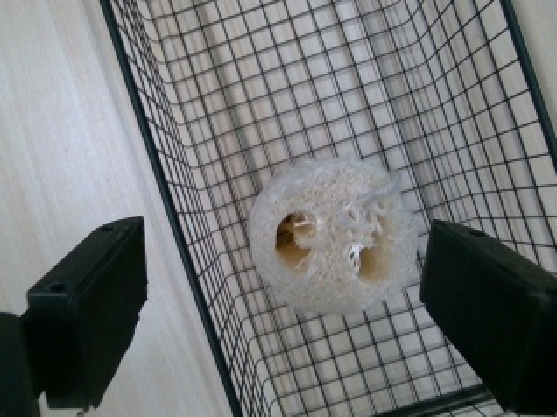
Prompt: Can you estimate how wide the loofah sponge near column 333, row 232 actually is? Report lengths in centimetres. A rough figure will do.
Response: 6 cm.

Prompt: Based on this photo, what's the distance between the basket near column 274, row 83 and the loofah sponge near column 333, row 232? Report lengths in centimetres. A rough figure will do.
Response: 12 cm.

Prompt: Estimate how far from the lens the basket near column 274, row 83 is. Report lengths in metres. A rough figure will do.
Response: 0.22 m.

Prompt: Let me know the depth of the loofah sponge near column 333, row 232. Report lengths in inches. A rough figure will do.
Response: 6 in.

